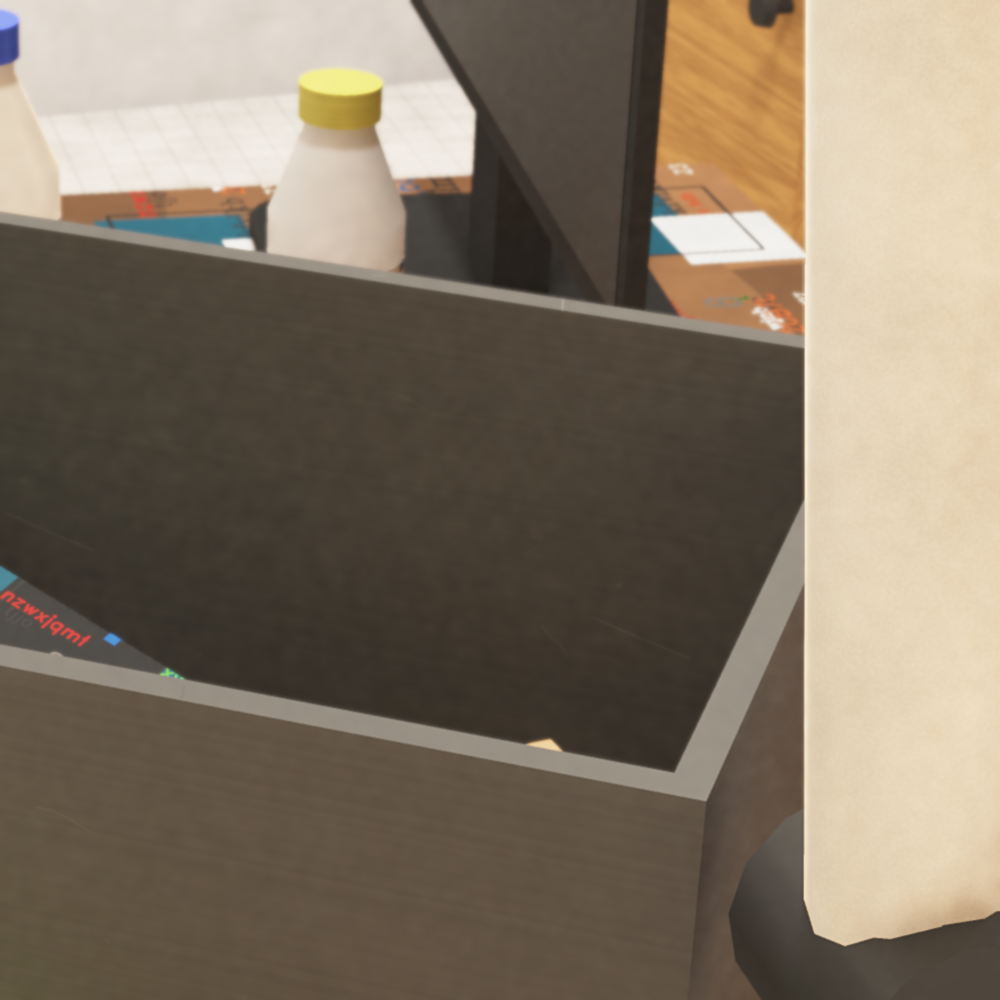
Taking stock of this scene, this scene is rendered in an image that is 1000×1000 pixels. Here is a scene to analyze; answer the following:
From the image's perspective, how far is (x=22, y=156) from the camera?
3.524ft

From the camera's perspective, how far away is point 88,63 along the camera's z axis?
3.407 metres

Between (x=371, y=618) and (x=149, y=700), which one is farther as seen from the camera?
(x=371, y=618)

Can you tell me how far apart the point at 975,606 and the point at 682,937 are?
0.135m

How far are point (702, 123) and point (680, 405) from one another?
1429mm

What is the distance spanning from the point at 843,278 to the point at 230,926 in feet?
0.784

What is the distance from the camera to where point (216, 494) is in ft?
3.061

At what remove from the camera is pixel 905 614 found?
1.788 ft

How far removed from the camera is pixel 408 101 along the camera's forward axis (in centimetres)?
352.8

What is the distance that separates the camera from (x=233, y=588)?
37.20 inches

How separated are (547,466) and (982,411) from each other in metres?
0.376

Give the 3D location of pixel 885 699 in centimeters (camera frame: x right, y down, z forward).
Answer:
(7.0, 3.6, 55.4)

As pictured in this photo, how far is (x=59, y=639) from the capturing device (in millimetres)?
805

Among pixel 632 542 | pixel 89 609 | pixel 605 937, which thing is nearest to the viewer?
pixel 605 937

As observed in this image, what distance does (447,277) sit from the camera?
1.331 meters

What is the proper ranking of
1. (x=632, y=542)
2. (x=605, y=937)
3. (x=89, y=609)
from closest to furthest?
1. (x=605, y=937)
2. (x=632, y=542)
3. (x=89, y=609)

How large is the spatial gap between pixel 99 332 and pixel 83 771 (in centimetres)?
27.1

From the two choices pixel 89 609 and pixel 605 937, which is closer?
pixel 605 937

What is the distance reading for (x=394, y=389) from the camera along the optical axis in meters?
0.901

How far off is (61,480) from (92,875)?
279mm

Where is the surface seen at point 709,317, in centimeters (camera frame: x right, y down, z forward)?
(9.2, -8.0, 133.7)

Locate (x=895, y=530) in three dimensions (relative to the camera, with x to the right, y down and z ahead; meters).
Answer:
(0.070, 0.005, 0.538)
